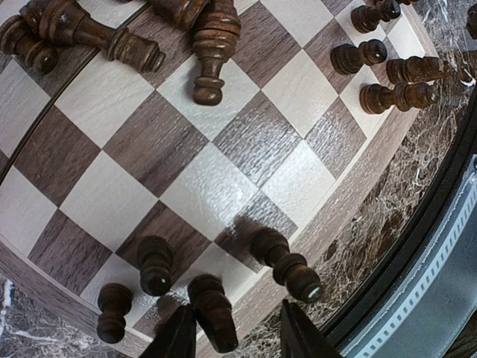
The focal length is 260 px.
object width the dark pawn @ (269, 247) (cm) = 1.3
viewer distance to the dark pawn @ (269, 247) (cm) = 10.4
